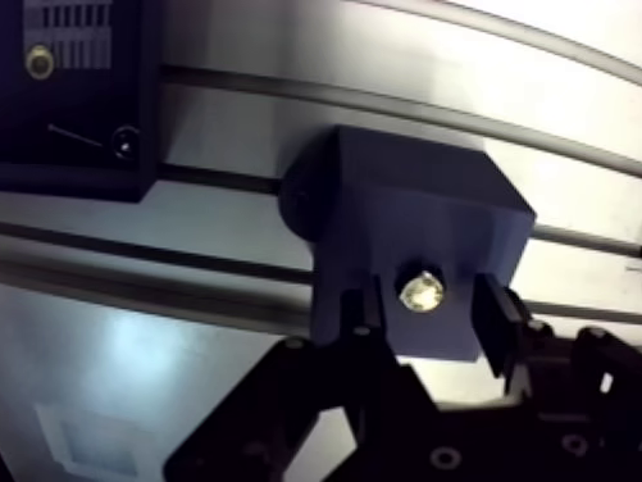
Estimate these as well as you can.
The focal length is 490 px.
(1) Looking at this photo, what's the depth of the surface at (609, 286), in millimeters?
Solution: It's 269 millimeters away.
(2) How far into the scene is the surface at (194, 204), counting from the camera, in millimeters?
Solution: Roughly 246 millimeters.
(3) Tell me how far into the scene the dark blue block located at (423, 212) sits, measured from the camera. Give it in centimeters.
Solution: I'd say 16.9 centimeters.
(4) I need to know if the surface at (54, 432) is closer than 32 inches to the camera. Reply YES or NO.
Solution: YES
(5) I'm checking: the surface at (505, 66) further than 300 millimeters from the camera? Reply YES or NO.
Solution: NO
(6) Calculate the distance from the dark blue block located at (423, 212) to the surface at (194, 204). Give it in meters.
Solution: roughly 0.127 meters
